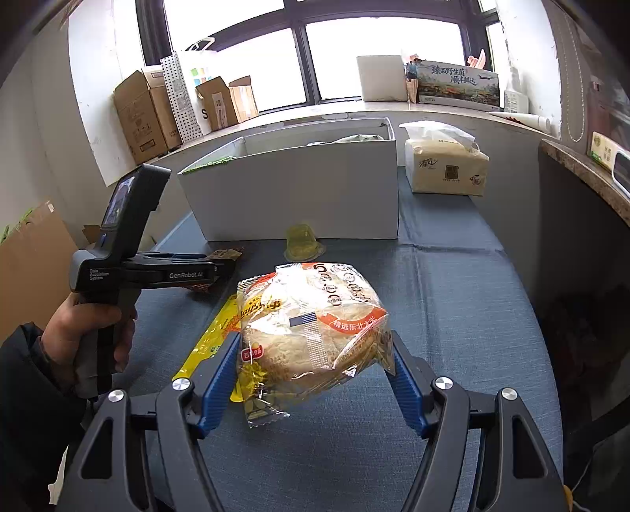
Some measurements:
the camera and the tissue pack located at <445, 166> more than 10 cm apart?
Options: Yes | No
Answer: Yes
Pixel <351, 408> vs the white box located at <295, 197>: is the first one farther from the camera?
Options: Yes | No
Answer: No
Quick one: depth of pixel <382, 167>?
Options: 12.5 cm | 39.9 cm | 22.3 cm | 71.5 cm
Answer: 22.3 cm
How far off is pixel <354, 477> from whoever took this picture?
Options: 11.0 cm | 7.5 cm
Answer: 11.0 cm
